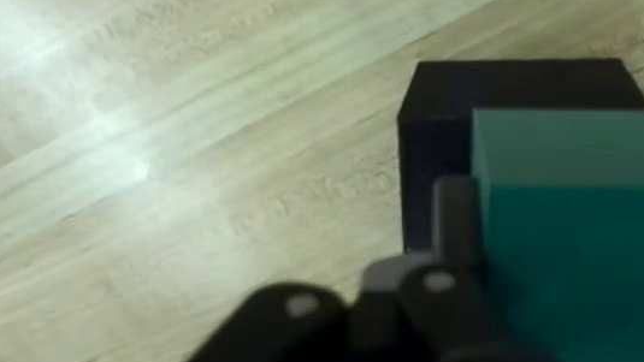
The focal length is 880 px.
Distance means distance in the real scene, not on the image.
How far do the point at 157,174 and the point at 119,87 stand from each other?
0.033 meters

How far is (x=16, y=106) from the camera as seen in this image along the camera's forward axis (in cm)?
32.3

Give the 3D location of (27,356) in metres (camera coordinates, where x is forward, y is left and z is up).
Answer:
(0.361, 0.111, -0.067)

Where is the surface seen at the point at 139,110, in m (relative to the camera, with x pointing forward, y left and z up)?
(0.315, 0.062, 0.025)

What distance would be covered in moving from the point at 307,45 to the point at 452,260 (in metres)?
0.173

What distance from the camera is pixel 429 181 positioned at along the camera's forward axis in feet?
0.737

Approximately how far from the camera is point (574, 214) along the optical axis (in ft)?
0.428

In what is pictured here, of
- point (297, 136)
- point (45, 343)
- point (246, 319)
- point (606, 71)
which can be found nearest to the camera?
point (246, 319)

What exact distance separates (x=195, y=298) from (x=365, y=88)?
0.104 metres

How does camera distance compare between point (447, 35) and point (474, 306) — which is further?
point (447, 35)

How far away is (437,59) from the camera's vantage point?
286 millimetres

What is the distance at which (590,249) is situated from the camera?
131mm

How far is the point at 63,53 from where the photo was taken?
313 millimetres

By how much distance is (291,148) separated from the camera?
1.011 ft

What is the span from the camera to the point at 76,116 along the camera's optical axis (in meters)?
0.320

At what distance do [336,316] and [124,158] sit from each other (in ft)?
0.722

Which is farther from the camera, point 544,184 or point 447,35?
point 447,35

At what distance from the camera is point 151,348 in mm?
349

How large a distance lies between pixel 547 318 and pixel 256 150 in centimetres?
18.7

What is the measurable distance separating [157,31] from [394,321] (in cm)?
20.4

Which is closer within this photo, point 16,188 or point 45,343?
point 16,188

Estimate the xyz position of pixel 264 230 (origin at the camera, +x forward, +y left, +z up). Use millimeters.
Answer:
(321, 20, -17)

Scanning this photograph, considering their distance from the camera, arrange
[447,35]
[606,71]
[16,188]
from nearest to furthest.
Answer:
[606,71]
[447,35]
[16,188]
